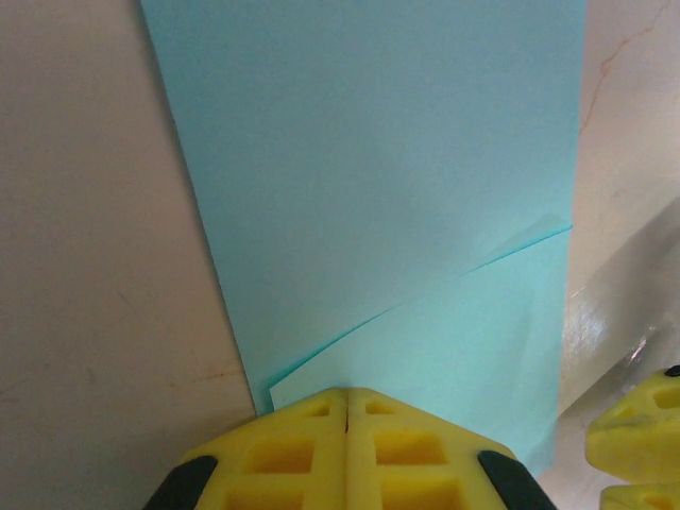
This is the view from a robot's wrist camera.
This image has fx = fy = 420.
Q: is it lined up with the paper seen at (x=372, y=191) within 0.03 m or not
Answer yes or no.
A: No
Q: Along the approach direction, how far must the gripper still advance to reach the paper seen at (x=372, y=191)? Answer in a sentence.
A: Projected onto the approach axis, the distance from the fingertips to the paper seen at (x=372, y=191) comes to 0.009 m.
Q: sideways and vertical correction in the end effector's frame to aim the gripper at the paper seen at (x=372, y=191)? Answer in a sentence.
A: To center the paper seen at (x=372, y=191) on the tool axis, the gripper moves 0.005 m right and 0.048 m up.
